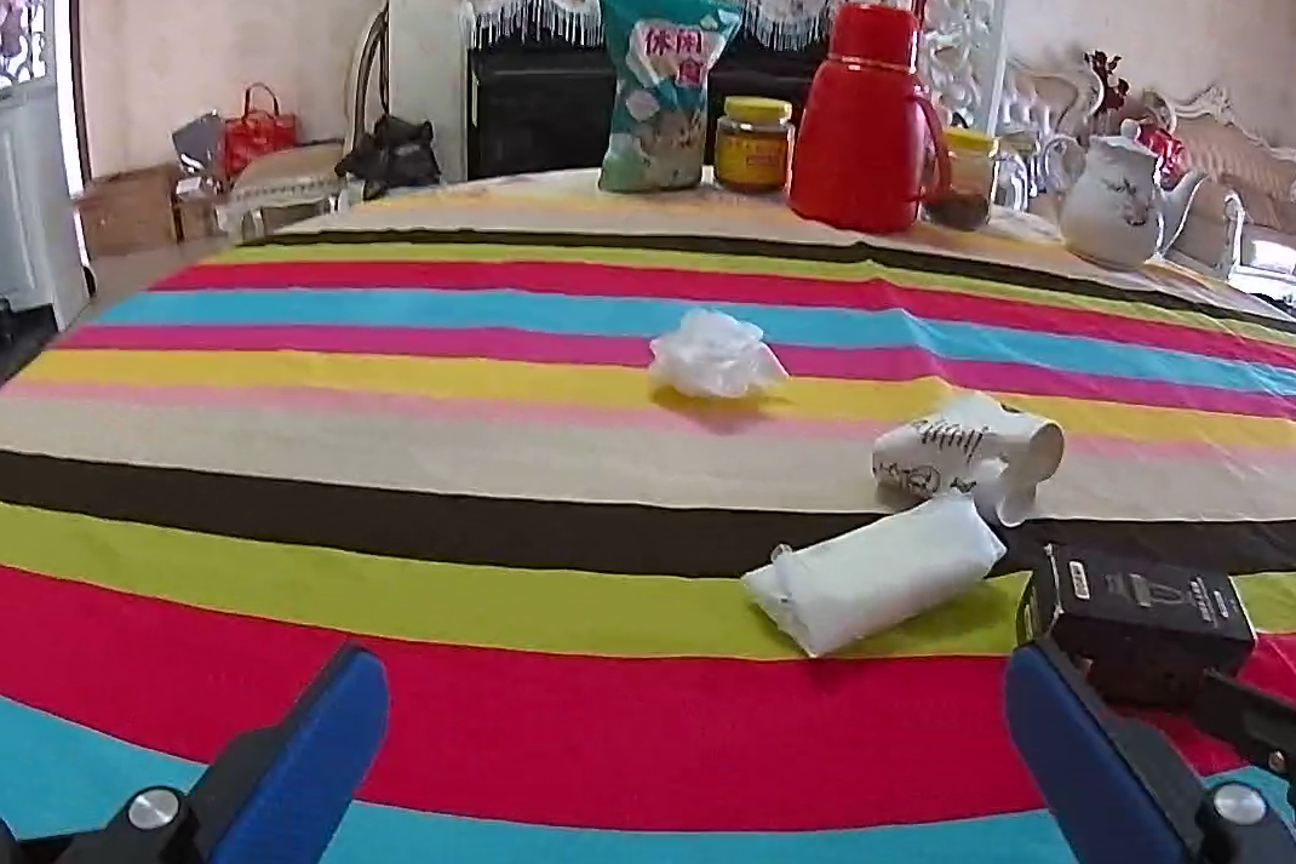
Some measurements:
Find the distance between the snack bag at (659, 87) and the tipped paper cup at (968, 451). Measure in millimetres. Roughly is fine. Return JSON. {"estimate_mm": 572}
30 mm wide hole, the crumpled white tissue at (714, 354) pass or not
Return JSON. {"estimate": false}
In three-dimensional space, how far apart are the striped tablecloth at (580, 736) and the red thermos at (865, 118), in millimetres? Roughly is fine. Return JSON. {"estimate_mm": 638}
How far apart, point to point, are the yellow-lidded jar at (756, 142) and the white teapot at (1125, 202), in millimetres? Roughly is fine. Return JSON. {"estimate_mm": 410}
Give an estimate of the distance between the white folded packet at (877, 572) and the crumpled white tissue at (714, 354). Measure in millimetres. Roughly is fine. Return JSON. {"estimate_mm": 166}
